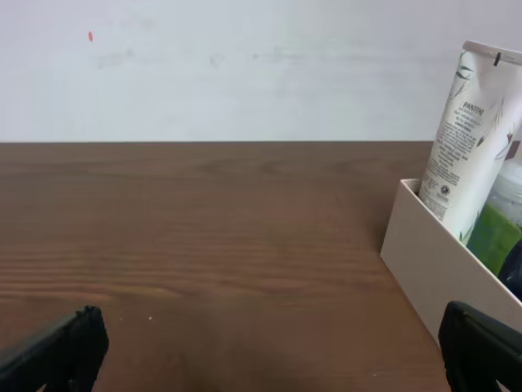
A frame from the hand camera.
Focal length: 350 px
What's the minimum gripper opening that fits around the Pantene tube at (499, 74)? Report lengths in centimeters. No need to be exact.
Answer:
5
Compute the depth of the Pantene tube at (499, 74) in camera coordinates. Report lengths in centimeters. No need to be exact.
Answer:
24
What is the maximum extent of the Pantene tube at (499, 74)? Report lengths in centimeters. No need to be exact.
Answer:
13
